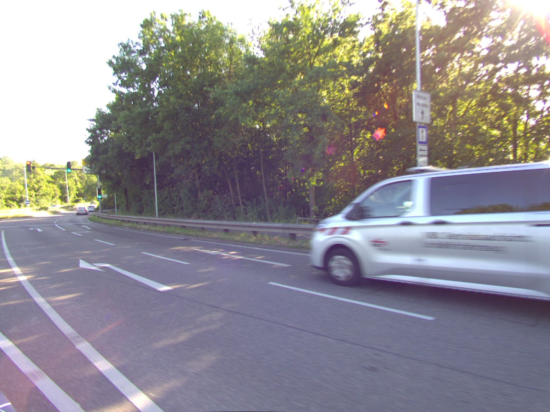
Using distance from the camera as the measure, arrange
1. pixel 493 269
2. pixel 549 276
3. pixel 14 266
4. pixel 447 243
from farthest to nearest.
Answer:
pixel 14 266 → pixel 447 243 → pixel 493 269 → pixel 549 276

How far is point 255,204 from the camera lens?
18.8 meters

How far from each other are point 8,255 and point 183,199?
45.1 feet

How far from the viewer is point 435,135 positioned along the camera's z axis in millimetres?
12348

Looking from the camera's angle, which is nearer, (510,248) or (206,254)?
(510,248)

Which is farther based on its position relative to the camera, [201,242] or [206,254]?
[201,242]

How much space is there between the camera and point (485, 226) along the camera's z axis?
15.5 feet

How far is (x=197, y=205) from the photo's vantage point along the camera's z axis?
23.5 m

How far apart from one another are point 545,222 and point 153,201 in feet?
95.8

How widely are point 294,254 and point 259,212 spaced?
8699 millimetres

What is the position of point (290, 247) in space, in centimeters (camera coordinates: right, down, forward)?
(48, 129, 1110)

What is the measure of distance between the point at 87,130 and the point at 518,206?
31315 mm

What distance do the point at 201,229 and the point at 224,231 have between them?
1171 millimetres

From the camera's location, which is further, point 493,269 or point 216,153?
point 216,153

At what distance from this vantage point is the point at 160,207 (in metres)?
28.6

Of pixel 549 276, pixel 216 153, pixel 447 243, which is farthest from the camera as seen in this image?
pixel 216 153

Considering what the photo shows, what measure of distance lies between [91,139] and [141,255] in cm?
2434

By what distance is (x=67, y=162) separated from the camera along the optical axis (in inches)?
1368

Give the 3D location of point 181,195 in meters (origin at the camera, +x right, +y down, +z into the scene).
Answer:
(-6.76, -0.77, 24.24)

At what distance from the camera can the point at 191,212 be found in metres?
23.8

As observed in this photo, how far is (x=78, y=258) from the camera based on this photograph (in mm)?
9677

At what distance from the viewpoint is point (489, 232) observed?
4711 mm

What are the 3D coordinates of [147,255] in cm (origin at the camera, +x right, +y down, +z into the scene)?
(-394, 149, 1034)
